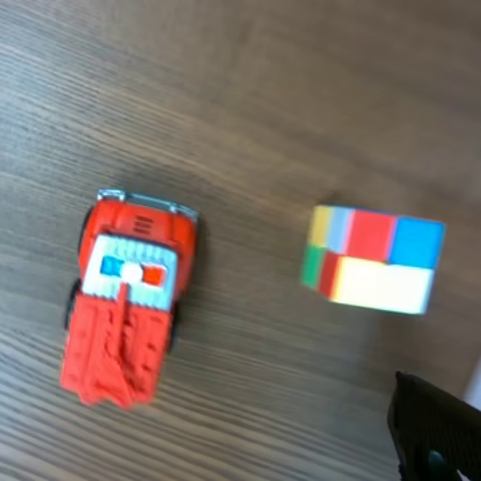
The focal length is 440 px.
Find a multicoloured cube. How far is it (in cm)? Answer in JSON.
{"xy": [373, 249], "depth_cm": 21.8}
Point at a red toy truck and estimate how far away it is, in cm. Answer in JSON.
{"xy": [138, 235], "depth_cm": 21.2}
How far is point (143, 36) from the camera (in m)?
0.248
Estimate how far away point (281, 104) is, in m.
0.256
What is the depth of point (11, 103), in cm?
24.8
